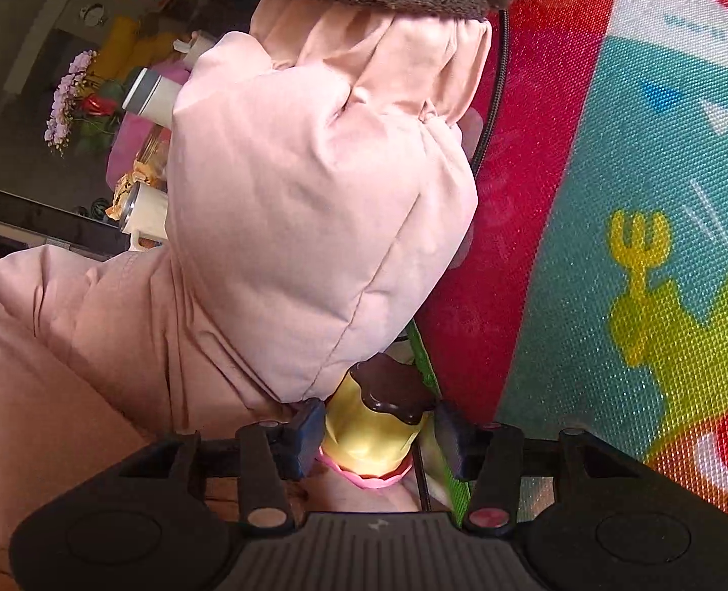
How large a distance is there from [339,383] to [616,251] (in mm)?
115

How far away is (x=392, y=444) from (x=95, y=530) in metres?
0.11

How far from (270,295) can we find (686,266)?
0.451 ft

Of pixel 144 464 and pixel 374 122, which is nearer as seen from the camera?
pixel 144 464

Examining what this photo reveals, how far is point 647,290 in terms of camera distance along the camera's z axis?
9.5 cm

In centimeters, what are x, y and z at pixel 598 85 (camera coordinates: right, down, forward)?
(9.6, -9.0, 11.7)

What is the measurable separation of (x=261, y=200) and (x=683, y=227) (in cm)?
13.6

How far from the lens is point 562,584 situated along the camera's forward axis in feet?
0.11

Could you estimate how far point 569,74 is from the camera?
0.417 feet

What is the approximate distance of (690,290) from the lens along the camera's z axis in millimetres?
83

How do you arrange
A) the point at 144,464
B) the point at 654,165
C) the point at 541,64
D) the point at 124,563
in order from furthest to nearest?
1. the point at 541,64
2. the point at 654,165
3. the point at 144,464
4. the point at 124,563

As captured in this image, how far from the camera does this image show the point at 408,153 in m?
0.11

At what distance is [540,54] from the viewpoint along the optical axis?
0.14 metres

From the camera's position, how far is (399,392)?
143 mm

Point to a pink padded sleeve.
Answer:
(312, 204)

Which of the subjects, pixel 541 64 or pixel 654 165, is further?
pixel 541 64

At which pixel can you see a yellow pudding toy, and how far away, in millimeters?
[367, 432], 136 millimeters

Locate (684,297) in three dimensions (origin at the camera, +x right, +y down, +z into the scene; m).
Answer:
(0.098, -0.001, 0.085)

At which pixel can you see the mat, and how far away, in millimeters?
(625,230), 104 millimeters

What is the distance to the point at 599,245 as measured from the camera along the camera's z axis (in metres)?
0.11
